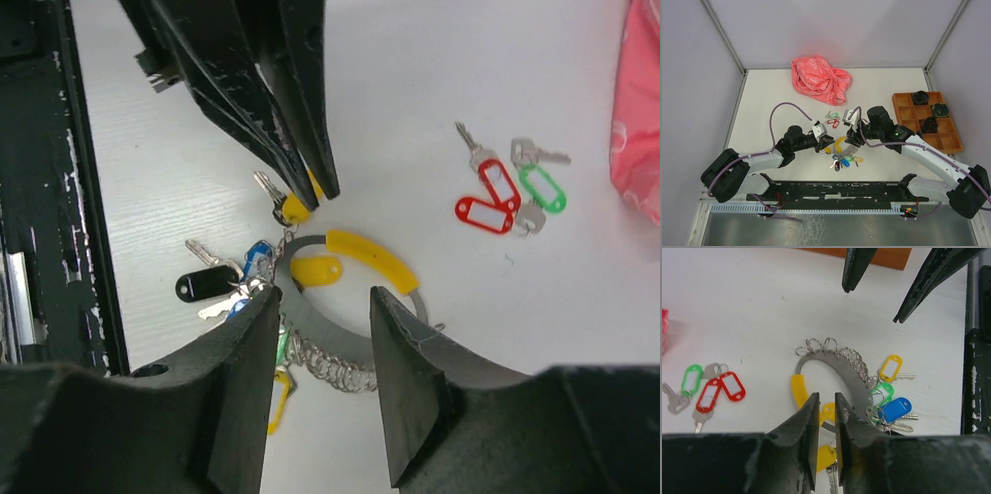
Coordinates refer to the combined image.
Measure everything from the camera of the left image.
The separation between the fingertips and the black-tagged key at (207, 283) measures 17.6 cm.
